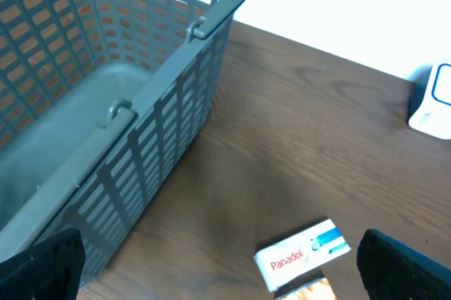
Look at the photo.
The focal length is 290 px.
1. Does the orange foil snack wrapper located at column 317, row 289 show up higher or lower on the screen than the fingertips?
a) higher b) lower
b) lower
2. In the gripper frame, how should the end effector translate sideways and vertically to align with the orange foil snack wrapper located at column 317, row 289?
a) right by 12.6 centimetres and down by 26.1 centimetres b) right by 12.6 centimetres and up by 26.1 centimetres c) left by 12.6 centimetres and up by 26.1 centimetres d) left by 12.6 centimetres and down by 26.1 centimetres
a) right by 12.6 centimetres and down by 26.1 centimetres
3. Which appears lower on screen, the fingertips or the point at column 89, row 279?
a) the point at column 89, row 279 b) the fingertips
a) the point at column 89, row 279
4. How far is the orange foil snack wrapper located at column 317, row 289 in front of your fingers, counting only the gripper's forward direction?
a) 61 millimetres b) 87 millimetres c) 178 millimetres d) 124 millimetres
c) 178 millimetres
